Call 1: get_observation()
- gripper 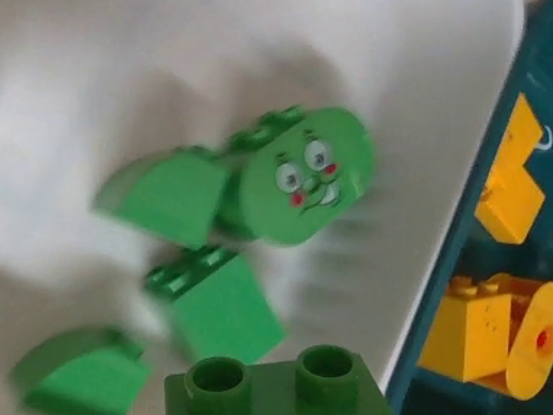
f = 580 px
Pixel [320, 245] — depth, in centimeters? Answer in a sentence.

The distance from the camera to pixel [320, 245] is 24.8 cm.

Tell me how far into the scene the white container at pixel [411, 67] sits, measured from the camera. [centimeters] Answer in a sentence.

The white container at pixel [411, 67] has a depth from the camera of 25.4 cm.

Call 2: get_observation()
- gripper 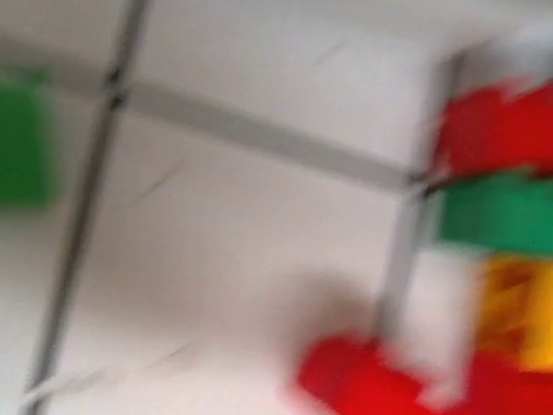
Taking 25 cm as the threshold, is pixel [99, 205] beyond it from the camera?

no

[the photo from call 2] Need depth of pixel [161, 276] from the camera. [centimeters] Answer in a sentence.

Pixel [161, 276] appears at a camera distance of 16.0 cm.

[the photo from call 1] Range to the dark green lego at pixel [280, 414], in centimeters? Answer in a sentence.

The photo places the dark green lego at pixel [280, 414] at a depth of 7.9 cm.

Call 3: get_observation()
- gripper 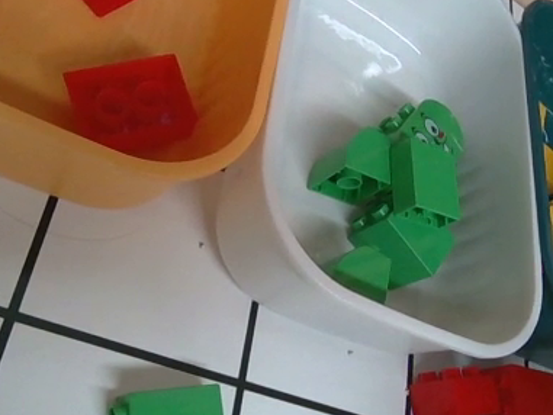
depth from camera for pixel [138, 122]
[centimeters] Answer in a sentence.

The depth of pixel [138, 122] is 23.9 cm.

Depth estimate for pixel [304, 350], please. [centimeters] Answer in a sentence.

From where the picture was taken, pixel [304, 350] is about 27.1 cm away.

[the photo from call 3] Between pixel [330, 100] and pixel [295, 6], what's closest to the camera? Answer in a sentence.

The nearer to the camera, of pixel [330, 100] and pixel [295, 6], is pixel [295, 6].

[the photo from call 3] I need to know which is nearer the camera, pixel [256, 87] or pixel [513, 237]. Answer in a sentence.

Looking at pixel [256, 87] and pixel [513, 237], what sits nearer the lens is pixel [256, 87].

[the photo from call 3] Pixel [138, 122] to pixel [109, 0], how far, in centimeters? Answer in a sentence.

In the real scene, pixel [138, 122] and pixel [109, 0] are separated by 6.9 cm, point to point.

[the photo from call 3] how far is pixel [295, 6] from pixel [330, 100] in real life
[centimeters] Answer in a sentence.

From pixel [330, 100] to pixel [295, 6] it is 9.4 cm.

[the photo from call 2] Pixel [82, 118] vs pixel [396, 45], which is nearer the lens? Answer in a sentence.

The nearer to the camera, of pixel [82, 118] and pixel [396, 45], is pixel [82, 118].

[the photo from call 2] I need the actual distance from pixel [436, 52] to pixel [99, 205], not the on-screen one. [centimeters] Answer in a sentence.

A straight line from pixel [436, 52] to pixel [99, 205] would be 11.5 cm long.

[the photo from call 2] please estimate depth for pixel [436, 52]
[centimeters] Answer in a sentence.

From the lens, pixel [436, 52] is about 18.8 cm away.

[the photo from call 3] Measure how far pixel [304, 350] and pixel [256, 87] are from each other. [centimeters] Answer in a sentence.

The distance of pixel [304, 350] from pixel [256, 87] is about 12.5 cm.

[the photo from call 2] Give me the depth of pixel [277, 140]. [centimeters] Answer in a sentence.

From where the picture was taken, pixel [277, 140] is about 17.2 cm away.

